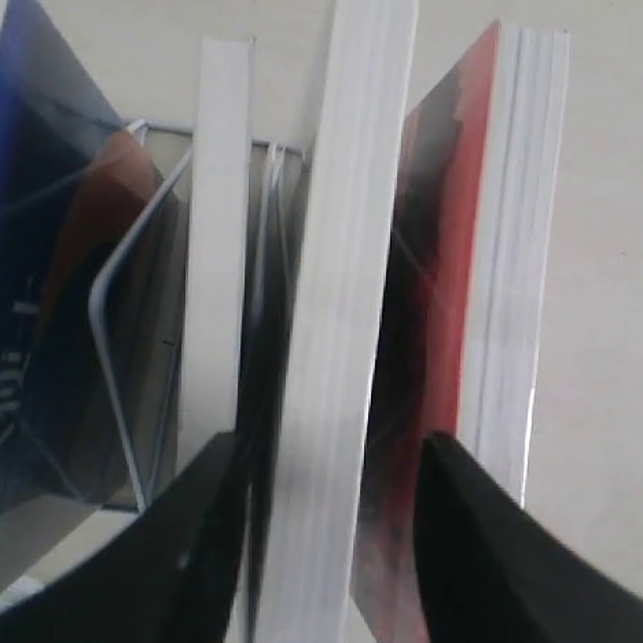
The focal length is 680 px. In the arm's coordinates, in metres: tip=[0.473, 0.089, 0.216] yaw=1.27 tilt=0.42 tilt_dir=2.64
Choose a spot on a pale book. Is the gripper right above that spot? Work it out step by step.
Pale book: at (349, 274)
Spot straight below the gripper: (330, 467)
Gap right in the image: about 0.004 m
Gap up in the image: about 0.038 m
Image right, in the arm's axes = (cos(yaw), sin(yaw)) = (cos(1.27), sin(1.27)) = (0.296, 0.955)
Image up, in the arm's axes = (-sin(yaw), cos(yaw)) = (-0.955, 0.296)
Move = gap right * image right + gap up * image up = 0.004 * (0.296, 0.955) + 0.038 * (-0.955, 0.296) = (-0.035, 0.015) m
Goal = tip + move = (0.473, 0.089) + (-0.035, 0.015) = (0.438, 0.104) m
Distance to move = sqrt((-0.035)^2 + 0.015^2) = 0.038 m
Lined up (within 0.02 m)? 0.038 >= 0.02, so no
